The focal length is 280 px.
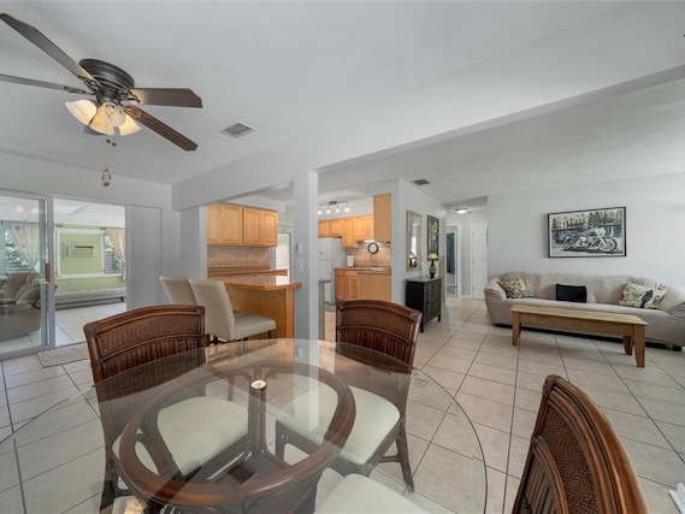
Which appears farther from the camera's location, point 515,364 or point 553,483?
point 515,364

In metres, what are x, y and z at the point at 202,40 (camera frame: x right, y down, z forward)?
(-0.80, -1.23, 1.51)

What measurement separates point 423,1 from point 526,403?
276 cm

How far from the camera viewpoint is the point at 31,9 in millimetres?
1255

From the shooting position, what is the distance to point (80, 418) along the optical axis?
1828mm

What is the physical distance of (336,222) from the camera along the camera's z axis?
663 centimetres

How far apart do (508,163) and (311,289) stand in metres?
3.15

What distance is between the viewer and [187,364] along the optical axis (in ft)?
5.10

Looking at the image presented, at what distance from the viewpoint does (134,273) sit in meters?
4.02

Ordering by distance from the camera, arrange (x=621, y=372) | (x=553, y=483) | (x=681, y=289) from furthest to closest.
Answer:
(x=681, y=289), (x=621, y=372), (x=553, y=483)

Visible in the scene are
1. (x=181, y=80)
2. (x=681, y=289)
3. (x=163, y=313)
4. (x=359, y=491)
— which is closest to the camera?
(x=359, y=491)

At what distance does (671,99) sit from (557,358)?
258 centimetres

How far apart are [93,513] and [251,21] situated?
247 centimetres

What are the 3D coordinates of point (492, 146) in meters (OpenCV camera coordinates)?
(1.66, -1.24, 3.18)

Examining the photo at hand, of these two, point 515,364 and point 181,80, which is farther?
point 515,364

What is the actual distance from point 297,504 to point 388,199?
415 centimetres

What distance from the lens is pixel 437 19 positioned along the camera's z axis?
4.82ft

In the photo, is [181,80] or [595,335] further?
[595,335]

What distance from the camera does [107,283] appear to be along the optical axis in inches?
276

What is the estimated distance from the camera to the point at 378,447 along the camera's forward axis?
115 centimetres

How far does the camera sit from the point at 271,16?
138 cm

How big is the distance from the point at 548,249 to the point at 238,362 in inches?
221

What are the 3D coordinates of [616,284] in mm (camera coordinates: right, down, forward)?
(4175, 423, 4473)
